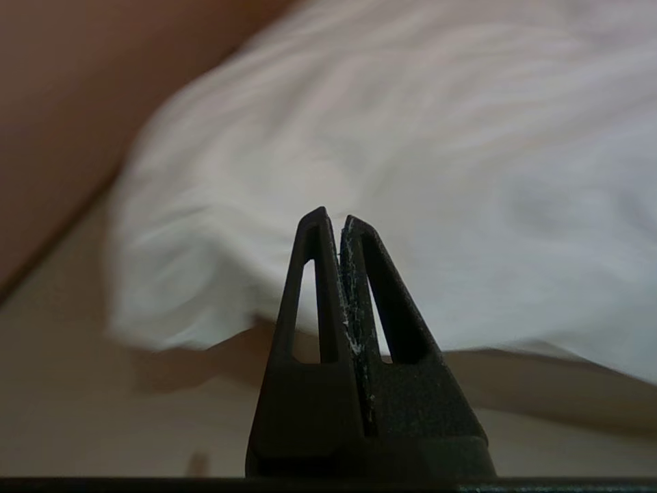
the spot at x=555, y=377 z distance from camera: 86.6 cm.
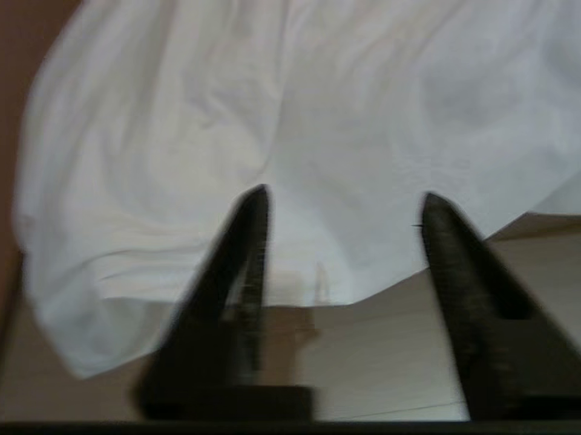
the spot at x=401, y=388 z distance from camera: 83.3 cm.
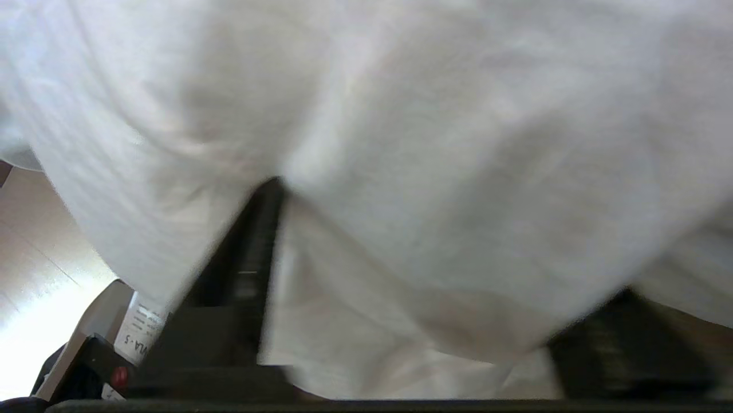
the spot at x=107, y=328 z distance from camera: 59.4 cm.
